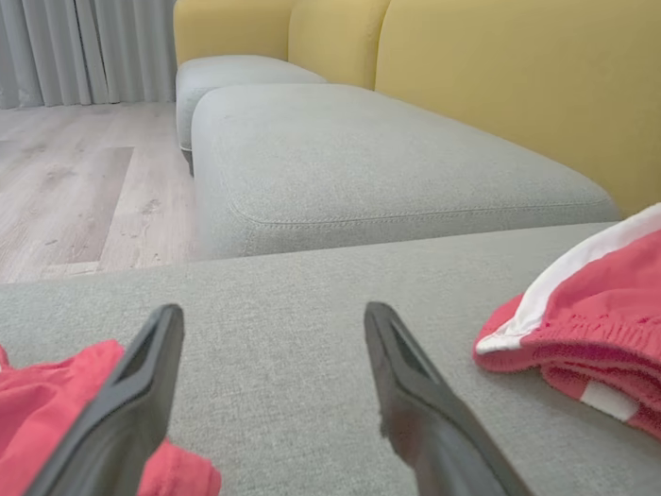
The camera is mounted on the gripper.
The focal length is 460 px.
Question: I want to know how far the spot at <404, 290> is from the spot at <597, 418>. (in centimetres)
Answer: Around 12.9 centimetres.

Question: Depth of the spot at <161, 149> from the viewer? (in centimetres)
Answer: Around 203.4 centimetres.

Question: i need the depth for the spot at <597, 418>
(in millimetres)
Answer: Around 214 millimetres.

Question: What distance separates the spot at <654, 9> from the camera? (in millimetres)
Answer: Around 683 millimetres.

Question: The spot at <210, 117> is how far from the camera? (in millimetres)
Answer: Around 1068 millimetres.

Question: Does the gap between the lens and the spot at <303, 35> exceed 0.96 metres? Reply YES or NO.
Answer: YES.

